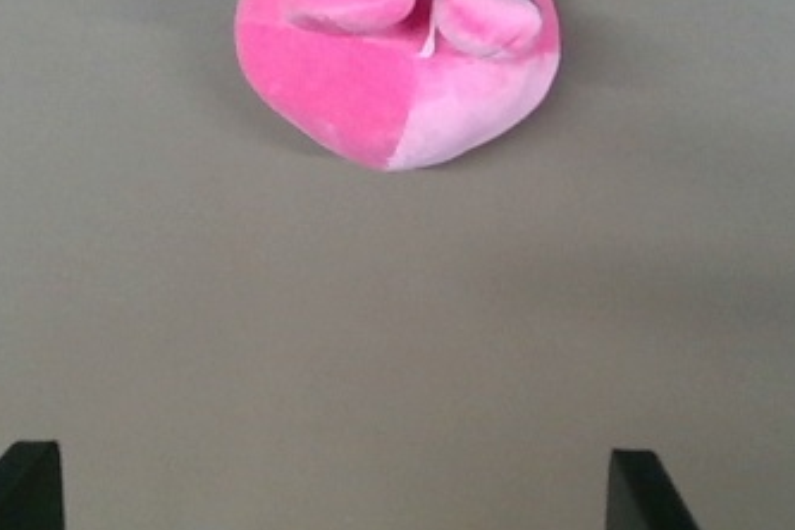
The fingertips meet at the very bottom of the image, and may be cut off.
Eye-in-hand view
To aim the arm at the pink toy at (x=395, y=29), jog it 0.01 metres right and 0.10 metres up.
Looking down the gripper's axis, the fingertips are behind the pink toy at (x=395, y=29) by 0.30 metres.
